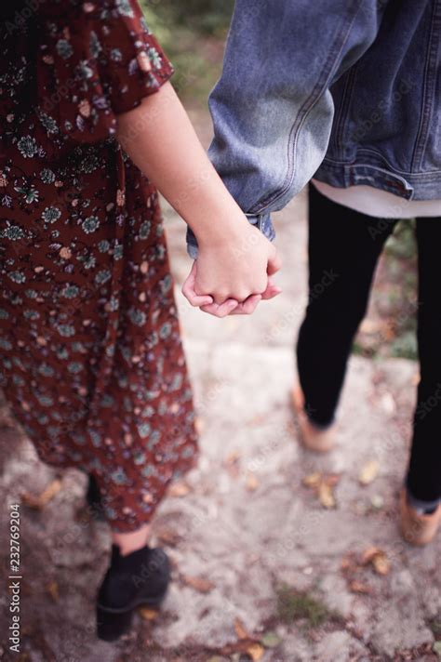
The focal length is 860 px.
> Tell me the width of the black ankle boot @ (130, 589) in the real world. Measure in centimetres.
9.6 cm
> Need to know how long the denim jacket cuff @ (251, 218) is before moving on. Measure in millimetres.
108 mm
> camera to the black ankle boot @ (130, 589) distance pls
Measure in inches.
53.6 in
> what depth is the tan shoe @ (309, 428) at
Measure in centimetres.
162.3 cm
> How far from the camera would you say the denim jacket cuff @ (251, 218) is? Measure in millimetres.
1058 mm
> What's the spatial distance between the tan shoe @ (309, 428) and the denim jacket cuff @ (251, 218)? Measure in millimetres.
663 mm
